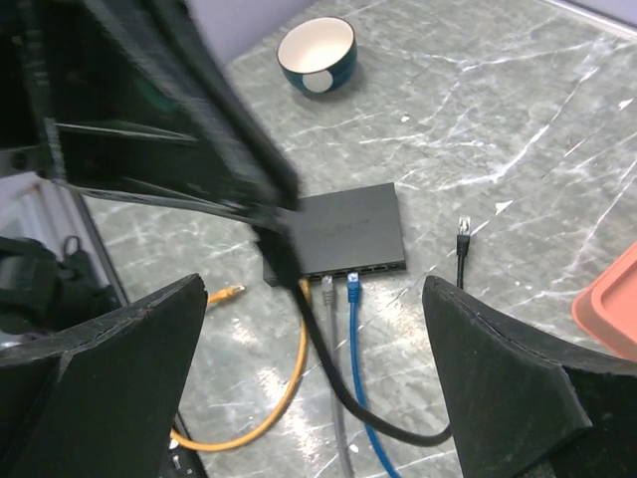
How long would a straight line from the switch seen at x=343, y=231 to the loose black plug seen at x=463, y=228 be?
129 mm
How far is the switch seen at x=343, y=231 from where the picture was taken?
440 mm
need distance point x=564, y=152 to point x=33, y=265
592 mm
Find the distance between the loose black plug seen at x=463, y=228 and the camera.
419 mm
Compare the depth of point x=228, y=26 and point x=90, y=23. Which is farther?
point x=228, y=26
